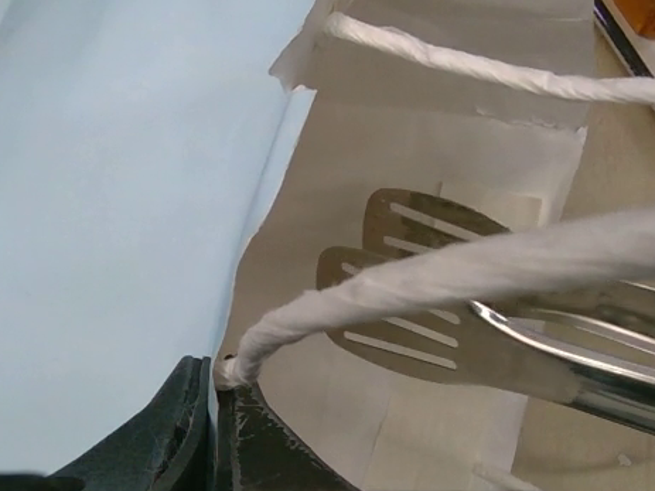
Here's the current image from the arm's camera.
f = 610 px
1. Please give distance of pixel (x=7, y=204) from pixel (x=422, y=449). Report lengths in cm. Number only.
21.7
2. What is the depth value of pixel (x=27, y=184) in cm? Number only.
21.3
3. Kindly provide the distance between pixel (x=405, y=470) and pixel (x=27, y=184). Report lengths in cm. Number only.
21.2
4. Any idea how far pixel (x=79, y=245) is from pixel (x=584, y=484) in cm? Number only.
25.2
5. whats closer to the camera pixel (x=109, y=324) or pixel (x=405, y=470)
pixel (x=109, y=324)
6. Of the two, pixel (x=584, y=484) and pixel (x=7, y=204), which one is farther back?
pixel (x=584, y=484)
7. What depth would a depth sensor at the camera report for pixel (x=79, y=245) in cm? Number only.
19.7
